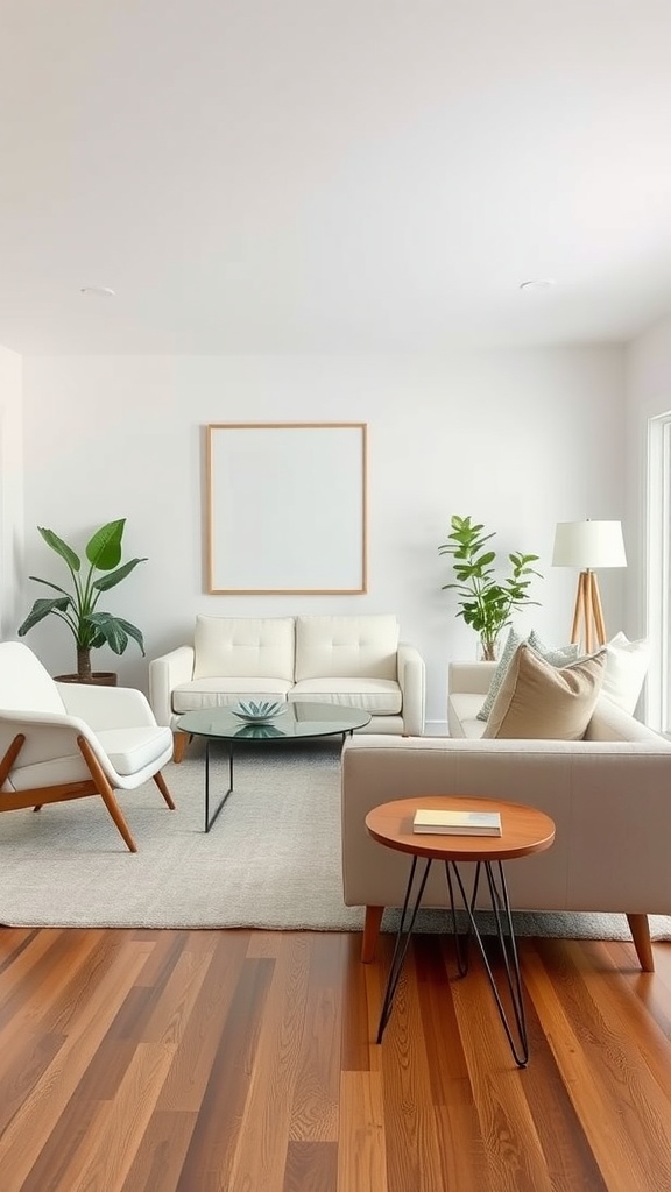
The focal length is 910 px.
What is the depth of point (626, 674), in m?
3.47
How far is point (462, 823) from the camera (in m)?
2.21
